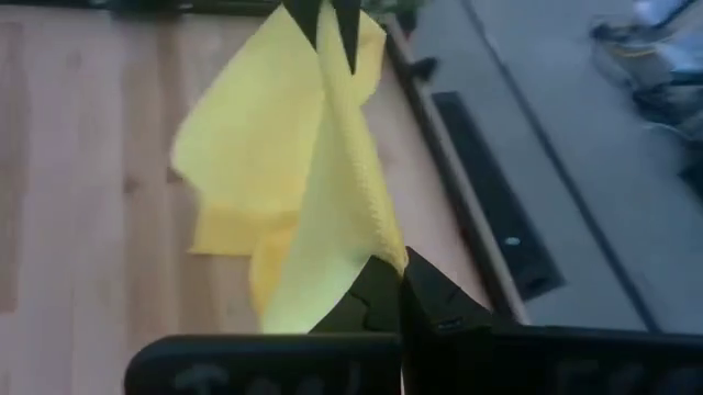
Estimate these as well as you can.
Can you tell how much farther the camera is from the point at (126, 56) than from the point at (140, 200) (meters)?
Approximately 0.08 m.
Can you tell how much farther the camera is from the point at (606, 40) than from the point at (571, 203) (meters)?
Approximately 0.82 m.
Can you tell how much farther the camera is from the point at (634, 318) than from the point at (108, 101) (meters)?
Approximately 1.09 m.
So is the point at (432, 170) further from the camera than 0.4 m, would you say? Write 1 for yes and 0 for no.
1
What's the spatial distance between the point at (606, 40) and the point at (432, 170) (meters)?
Approximately 2.88 m.
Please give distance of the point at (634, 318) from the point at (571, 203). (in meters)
Approximately 0.56 m.
